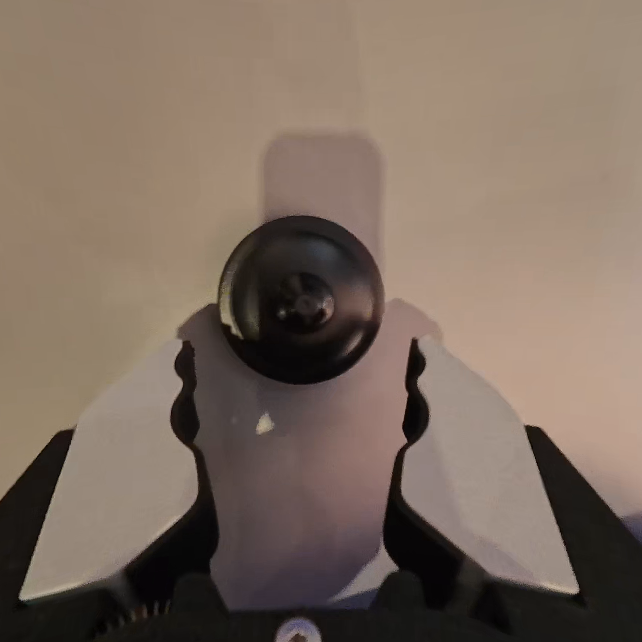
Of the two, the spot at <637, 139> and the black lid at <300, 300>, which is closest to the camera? The black lid at <300, 300> is the nearer one.
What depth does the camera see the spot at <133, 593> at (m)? I'd say 0.058 meters.
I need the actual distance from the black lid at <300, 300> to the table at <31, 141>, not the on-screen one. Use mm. I get 122 millimeters.
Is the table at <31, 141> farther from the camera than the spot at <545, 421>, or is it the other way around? Probably the spot at <545, 421>.
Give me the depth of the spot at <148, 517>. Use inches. Around 2.6 inches.
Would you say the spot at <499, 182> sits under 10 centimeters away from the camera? Nope
